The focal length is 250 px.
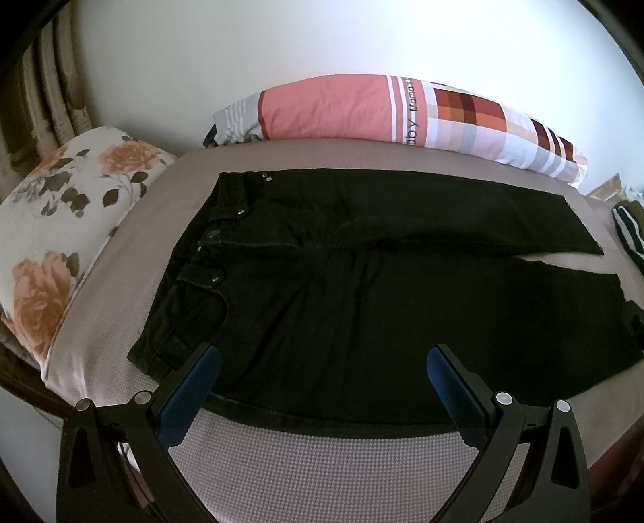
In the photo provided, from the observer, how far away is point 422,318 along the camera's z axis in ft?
0.749

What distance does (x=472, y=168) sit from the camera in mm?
416

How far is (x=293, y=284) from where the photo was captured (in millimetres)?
260

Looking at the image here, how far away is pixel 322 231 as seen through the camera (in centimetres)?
29.1

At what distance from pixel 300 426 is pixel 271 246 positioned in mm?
196

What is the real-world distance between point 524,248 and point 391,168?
0.268 meters

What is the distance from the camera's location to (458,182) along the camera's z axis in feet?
1.241

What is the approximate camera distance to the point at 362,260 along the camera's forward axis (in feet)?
0.903

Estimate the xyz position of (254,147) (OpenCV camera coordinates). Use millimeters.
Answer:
(-158, -289, 504)

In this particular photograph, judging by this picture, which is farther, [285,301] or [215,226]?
[215,226]

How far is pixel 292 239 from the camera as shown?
286 millimetres

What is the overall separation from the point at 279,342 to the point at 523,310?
279 millimetres

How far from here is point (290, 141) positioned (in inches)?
19.81

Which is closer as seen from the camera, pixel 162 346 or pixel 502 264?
pixel 162 346

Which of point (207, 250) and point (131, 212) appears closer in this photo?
point (207, 250)

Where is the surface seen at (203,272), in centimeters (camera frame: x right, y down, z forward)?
(-14.0, 0.1, 26.6)

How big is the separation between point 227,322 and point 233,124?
0.510m

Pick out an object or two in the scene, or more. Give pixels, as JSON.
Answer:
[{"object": "floral pillow", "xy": [60, 225]}]
